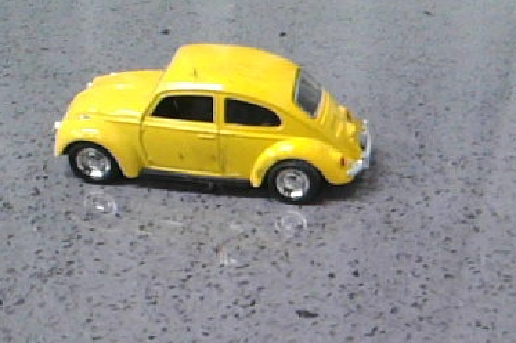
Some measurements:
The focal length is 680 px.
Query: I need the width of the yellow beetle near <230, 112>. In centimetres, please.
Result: 4.7
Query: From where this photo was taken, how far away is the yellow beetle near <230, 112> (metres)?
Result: 0.220
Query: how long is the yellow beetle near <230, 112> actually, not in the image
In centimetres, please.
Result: 10.5
